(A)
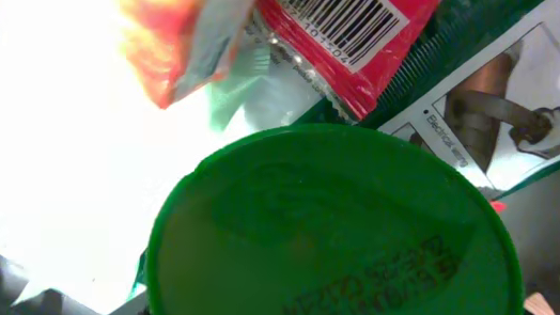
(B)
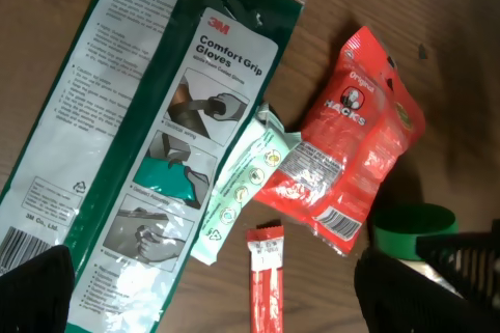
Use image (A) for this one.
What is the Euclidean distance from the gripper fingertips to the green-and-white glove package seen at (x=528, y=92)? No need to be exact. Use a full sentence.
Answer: The separation between the fingertips and the green-and-white glove package seen at (x=528, y=92) measures 4 inches.
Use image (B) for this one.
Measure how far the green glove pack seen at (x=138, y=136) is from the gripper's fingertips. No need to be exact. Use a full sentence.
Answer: The gap between the jaw tips and the green glove pack seen at (x=138, y=136) is about 6 inches.
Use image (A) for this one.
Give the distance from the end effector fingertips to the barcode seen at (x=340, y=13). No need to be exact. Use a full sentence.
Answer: The separation between the fingertips and the barcode seen at (x=340, y=13) measures 3 inches.
